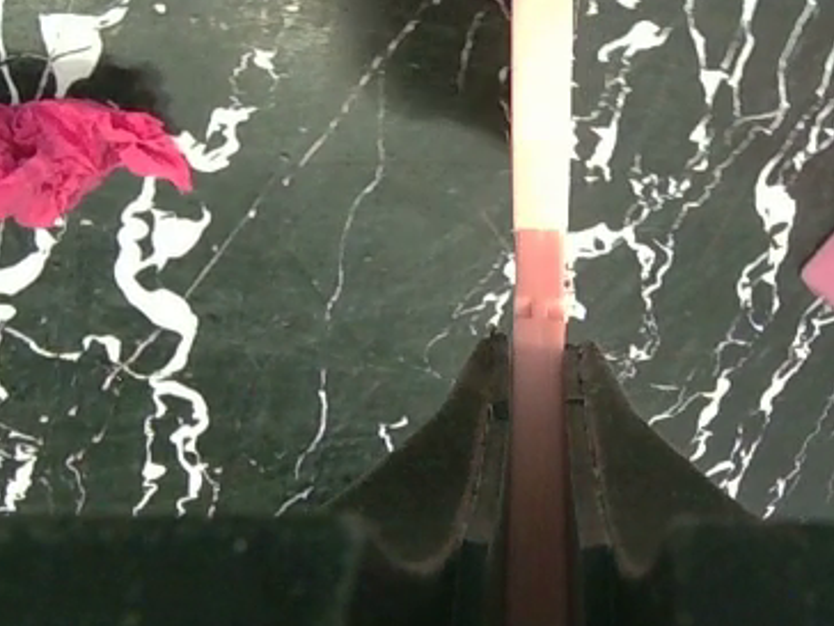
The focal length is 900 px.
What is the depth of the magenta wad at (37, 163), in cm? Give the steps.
Real span: about 3.2 cm
Endpoints: (37, 99), (37, 228)
Apparent span = 228 - 99 = 129 px
Distance from the camera = focal length * real span / apparent span = 900 * 3.2 / 129 = 22.3 cm
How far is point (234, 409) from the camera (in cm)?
30.5
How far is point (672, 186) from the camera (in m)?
0.323
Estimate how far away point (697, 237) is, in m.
0.344
